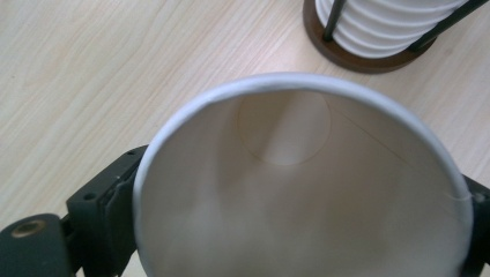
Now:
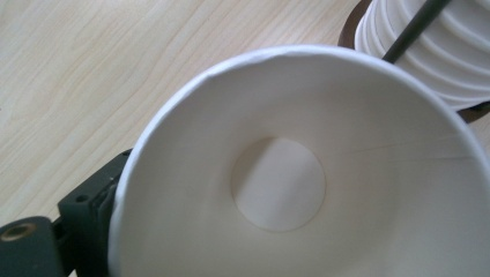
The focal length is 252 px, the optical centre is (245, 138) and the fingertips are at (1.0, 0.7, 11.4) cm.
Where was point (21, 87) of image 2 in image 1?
[30, 56]
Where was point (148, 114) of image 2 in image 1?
[145, 73]
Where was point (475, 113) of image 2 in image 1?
[413, 53]
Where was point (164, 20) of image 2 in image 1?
out of view
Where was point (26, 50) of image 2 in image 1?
[30, 23]
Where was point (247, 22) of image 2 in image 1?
out of view
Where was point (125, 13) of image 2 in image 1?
out of view
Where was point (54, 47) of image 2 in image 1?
[56, 20]
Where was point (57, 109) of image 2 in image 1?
[64, 73]
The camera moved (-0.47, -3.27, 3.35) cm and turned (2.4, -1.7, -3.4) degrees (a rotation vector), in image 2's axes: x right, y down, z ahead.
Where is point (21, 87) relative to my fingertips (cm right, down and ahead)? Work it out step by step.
Same point in image 1: (30, 56)
Lens distortion: small
Without the rotation = (30, 56) rotated by (-2.4, 1.7, 3.4) degrees = (50, 57)
Disparity in y = 57 − 87 = -30 px
Pixels from centre = 57 − 138 = -81 px
Depth = (focal length × move down − pixels from centre × move ahead) ÷ disparity = (252 × (-3.27) − (-81) × 3.35) ÷ (-30) = (-824.04 − (-271.35)) ÷ (-30) = -552.69 ÷ (-30) = 18.4 cm
Right of the camera ≈ -16.5 cm
Down from the camera ≈ -3.8 cm
From the fingertips = (right, down, depth) − fingertips = (-16.5, -3.8, 18.4) − (1.0, 0.7, 11.4) = (-17.5, -4.5, 7.0) cm
Would closing now pinch that exact spot? no
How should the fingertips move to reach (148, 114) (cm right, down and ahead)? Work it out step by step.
Same point in image 1: (145, 73)
Lens distortion: small
Without the rotation = (145, 73) rotated by (-2.4, 1.7, 3.4) degrees = (158, 79)
Disparity in y = 79 − 114 = -35 px
Pixels from centre = 79 − 138 = -59 px
Depth = (focal length × move down − pixels from centre × move ahead) ÷ disparity = (252 × (-3.27) − (-59) × 3.35) ÷ (-35) = (-824.04 − (-197.65)) ÷ (-35) = -626.39 ÷ (-35) = 17.9 cm
Right of the camera = (x − centre x) × depth ÷ focal length = (148 − 245) × 17.9 ÷ 252 = -6.9 cm
Down from the camera = (y − centre y) × depth ÷ focal length = (114 − 138) × 17.9 ÷ 252 = -1.7 cm
From the fingertips = (right, down, depth) − fingertips = (-6.9, -1.7, 17.9) − (1.0, 0.7, 11.4) = (-7.9, -2.4, 6.5) cm
Would closing now pinch that exact spot? no
